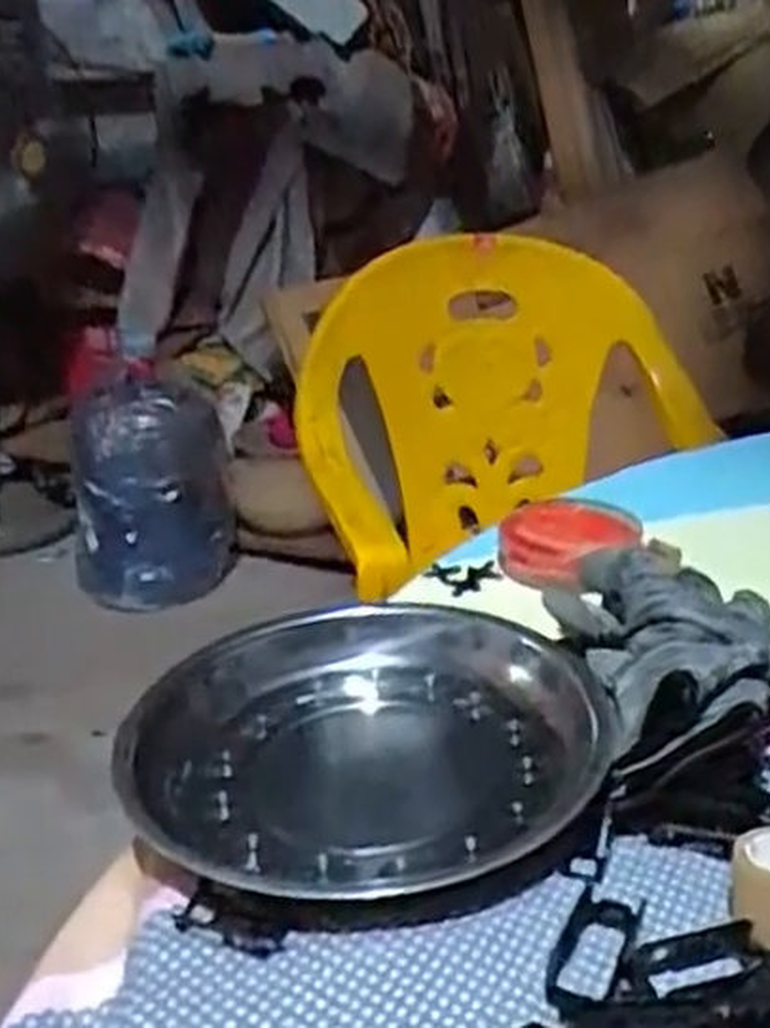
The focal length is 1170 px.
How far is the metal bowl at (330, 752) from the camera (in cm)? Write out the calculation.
Edge pixels: (113, 752), (612, 752)
True size ≈ 19.3 cm
Apparent size = 612 - 113 = 499 px
Depth = focal length × true size / apparent size = 1170 × 19.3 / 499 = 45.3 cm
